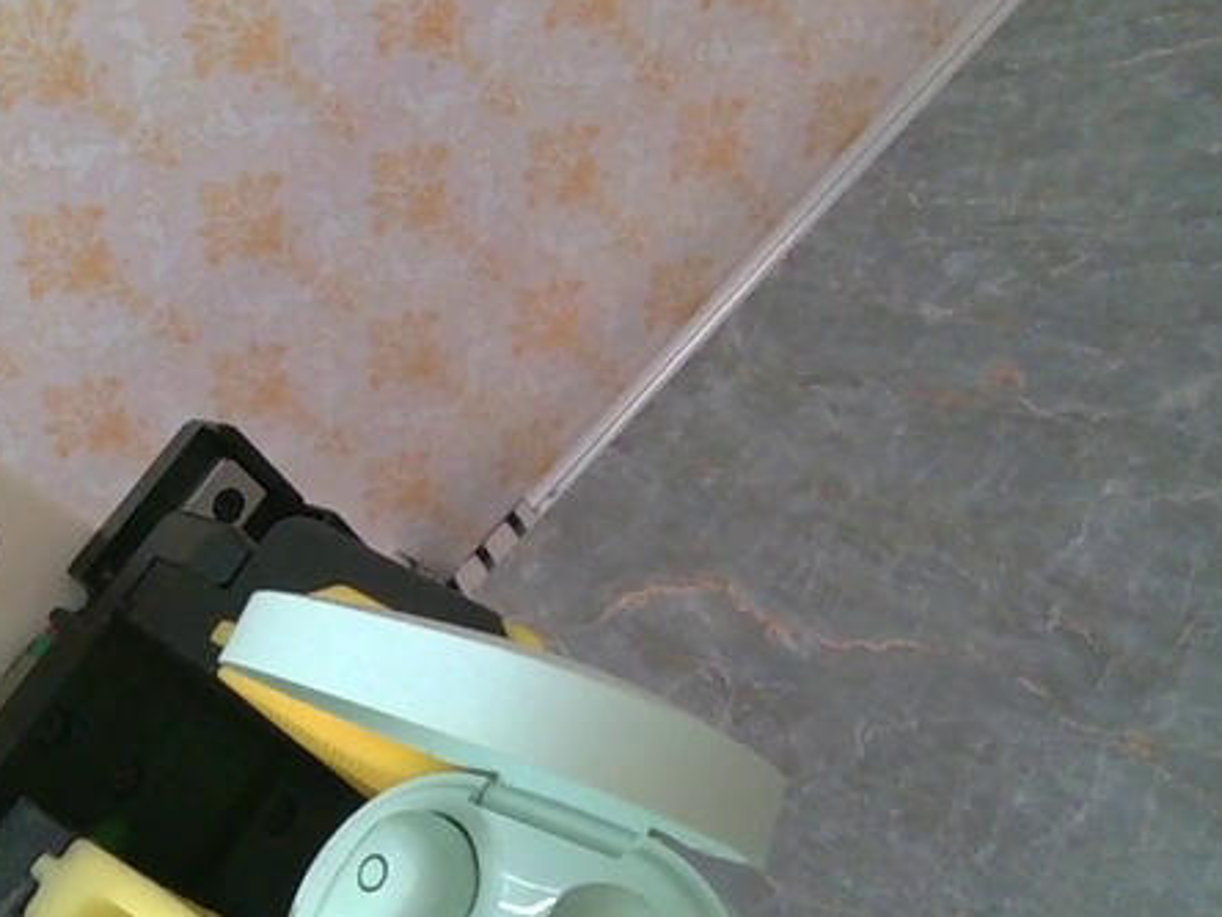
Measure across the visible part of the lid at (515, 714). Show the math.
Physical span ~ 5.2 cm
Edges: (245, 609), (773, 814)
Span in the image = sqrt((773 - 245)**2 + (814 - 609)**2) = 566 px
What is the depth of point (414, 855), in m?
0.12
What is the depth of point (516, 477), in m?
0.74
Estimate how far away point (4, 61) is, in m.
0.50
